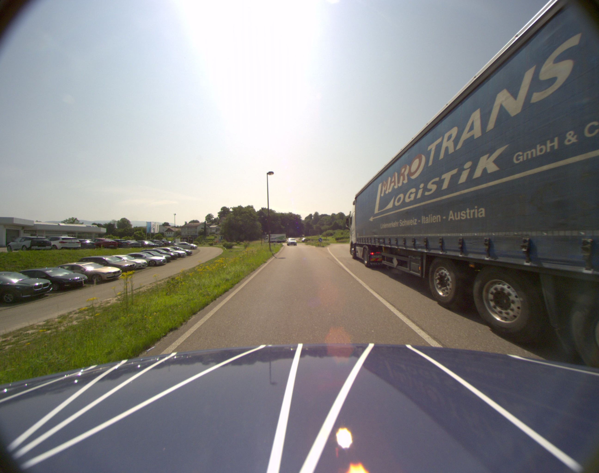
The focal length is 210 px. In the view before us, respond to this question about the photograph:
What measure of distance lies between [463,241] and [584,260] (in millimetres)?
1551

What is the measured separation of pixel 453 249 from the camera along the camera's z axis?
3797 millimetres

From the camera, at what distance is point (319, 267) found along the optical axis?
11086mm

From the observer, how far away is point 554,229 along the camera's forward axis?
7.29 feet

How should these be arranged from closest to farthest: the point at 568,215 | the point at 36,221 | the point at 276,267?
1. the point at 568,215
2. the point at 276,267
3. the point at 36,221

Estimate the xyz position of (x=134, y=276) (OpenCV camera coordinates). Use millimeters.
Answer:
(-15513, 3516, 19686)

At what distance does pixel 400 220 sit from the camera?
239 inches

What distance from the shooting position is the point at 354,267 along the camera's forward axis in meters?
10.9

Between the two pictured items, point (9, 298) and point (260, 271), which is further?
point (9, 298)

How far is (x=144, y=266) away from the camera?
23029 mm

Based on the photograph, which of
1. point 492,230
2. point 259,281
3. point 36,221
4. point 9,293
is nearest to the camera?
point 492,230

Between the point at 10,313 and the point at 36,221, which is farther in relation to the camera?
the point at 36,221

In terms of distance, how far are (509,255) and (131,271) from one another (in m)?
26.3

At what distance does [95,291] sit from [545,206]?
21.1m

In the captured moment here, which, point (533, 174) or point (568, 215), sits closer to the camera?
point (568, 215)

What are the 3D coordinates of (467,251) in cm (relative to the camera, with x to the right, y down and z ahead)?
(275, 21, 346)

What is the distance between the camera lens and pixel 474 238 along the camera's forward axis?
3.31 m

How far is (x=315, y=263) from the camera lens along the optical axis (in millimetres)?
12581

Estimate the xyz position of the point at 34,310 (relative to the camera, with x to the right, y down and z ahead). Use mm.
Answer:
(-13788, 3736, 10911)

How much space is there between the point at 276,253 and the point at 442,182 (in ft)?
59.3

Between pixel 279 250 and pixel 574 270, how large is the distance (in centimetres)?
2462

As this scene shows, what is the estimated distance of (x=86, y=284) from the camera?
1572cm

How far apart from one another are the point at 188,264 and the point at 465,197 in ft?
91.2
